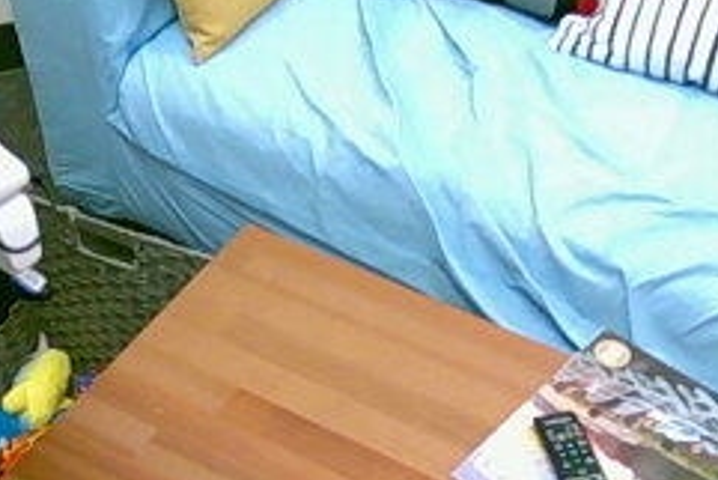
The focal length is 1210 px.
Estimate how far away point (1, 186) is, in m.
1.17
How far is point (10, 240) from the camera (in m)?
1.19
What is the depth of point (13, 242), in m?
1.19
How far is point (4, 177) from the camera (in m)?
1.17
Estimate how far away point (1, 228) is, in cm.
117.4
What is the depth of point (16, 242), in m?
1.19
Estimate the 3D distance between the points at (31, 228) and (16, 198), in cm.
3.3
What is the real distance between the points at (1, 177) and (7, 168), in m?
0.01
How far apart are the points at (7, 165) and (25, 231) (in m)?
0.07
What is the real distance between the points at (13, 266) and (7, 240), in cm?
3.4
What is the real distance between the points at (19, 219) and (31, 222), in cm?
1.6
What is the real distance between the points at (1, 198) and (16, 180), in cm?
2.4
